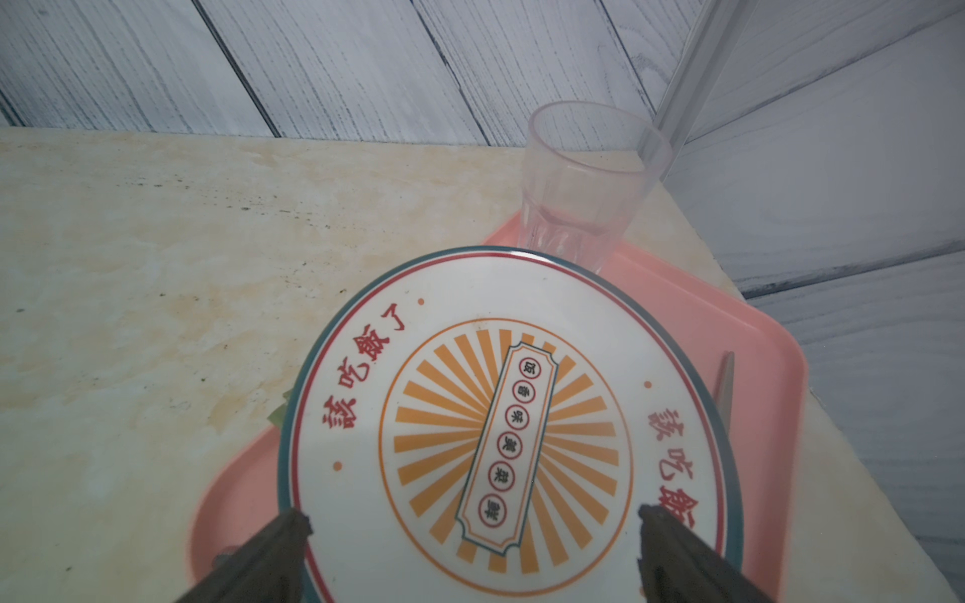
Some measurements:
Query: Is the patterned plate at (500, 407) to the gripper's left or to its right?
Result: Right
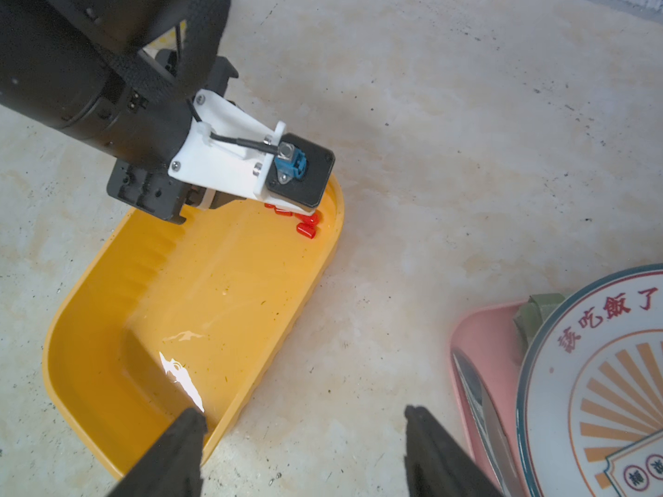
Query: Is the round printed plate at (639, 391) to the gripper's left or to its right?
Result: Right
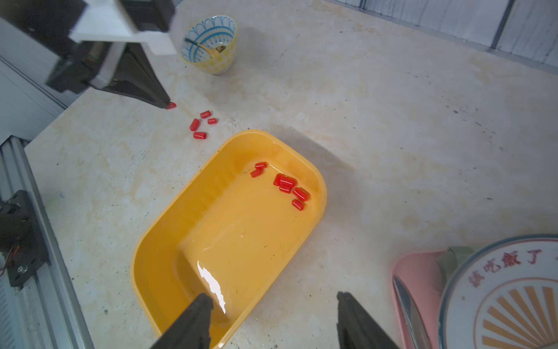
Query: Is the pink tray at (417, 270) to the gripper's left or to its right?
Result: Right
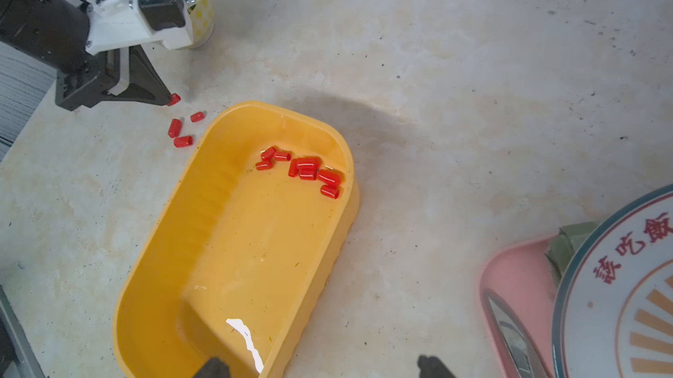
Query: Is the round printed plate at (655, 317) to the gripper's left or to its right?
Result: Right
